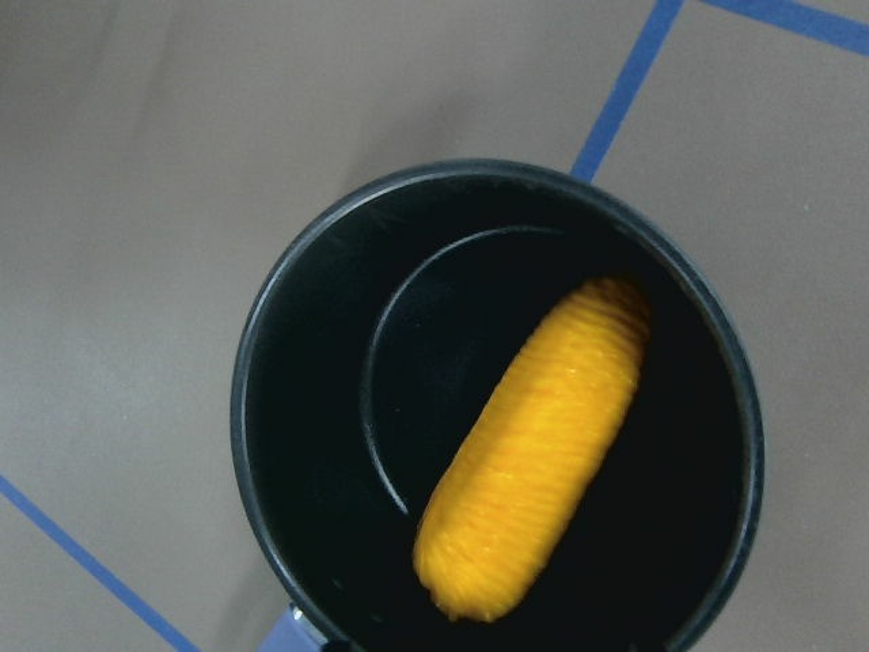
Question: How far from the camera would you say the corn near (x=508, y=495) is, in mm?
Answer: About 215 mm from the camera.

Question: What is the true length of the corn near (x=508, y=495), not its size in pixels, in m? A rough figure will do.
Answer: Around 0.14 m long.

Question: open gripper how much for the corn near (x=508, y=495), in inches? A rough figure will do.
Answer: I'd put it at 2 in.

